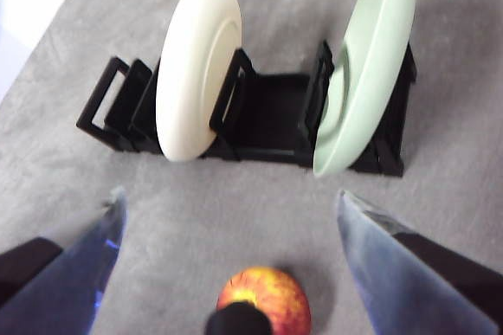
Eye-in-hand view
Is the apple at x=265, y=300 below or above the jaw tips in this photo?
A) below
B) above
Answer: A
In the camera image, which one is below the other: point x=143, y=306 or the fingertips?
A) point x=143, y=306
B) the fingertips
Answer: A
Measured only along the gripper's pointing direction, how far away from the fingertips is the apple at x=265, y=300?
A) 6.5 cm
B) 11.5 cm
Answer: B
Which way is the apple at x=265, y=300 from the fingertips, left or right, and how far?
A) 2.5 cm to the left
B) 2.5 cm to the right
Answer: B
